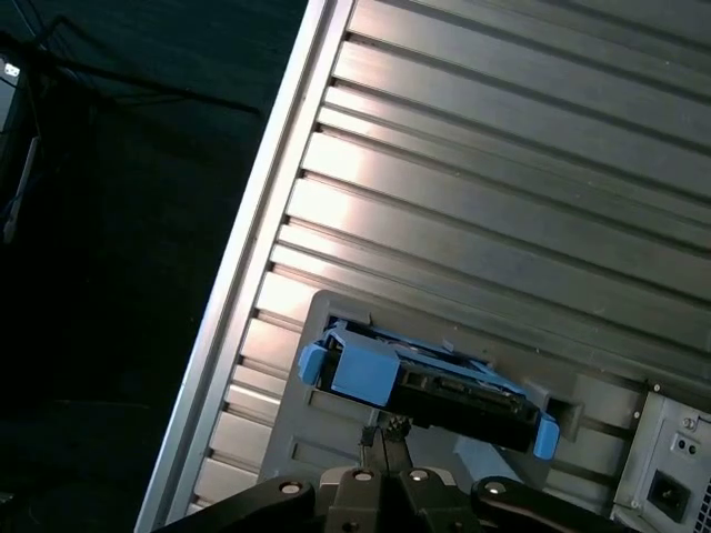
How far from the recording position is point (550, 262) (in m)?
0.351

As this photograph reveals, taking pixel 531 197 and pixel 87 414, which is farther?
pixel 87 414

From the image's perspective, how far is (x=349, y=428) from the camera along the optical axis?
34.1 cm

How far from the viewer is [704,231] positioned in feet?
1.147

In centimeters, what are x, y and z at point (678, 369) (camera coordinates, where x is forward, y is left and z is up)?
(34.9, -25.9, -7.9)

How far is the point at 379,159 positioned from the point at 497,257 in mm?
123

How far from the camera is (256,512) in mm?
94

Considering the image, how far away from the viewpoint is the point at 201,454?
1.156 ft

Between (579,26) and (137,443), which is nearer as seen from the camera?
(579,26)

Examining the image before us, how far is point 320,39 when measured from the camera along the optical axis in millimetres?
357

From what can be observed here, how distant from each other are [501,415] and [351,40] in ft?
1.020

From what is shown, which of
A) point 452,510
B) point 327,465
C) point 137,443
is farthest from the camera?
point 137,443

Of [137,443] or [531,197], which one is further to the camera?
[137,443]

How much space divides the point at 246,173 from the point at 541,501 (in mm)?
1153

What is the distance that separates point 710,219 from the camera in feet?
1.147

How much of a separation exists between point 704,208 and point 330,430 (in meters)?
0.348

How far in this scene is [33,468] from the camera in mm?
1161

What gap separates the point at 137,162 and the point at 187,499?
104.8cm

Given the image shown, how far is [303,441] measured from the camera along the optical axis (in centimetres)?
34.0

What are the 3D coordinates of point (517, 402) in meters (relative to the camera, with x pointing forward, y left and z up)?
(0.201, -0.074, -0.060)

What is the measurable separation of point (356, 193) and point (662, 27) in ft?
0.924

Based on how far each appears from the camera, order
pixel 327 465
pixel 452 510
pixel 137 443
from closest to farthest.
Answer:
pixel 452 510 < pixel 327 465 < pixel 137 443

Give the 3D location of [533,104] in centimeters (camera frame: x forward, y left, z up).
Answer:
(35.3, -14.4, 13.5)
